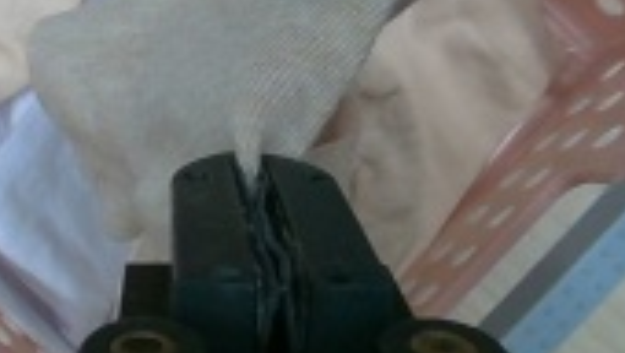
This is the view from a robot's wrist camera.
What distance separates the surface at column 582, row 248 from the surface at column 417, row 16, in millimeters? A rough figure will do.
Answer:
About 103 mm.
Compared with the surface at column 417, row 16, is the surface at column 75, row 233 farther from the camera? True or false?
Answer:
False.
Let me know the depth of the surface at column 42, row 126. Use millimeters. A rough figure will do.
Answer:
About 217 mm.
From where this photo was taken, how far away is the surface at column 215, row 351, in millimeters? A rough figure will do.
Answer:
About 79 mm.
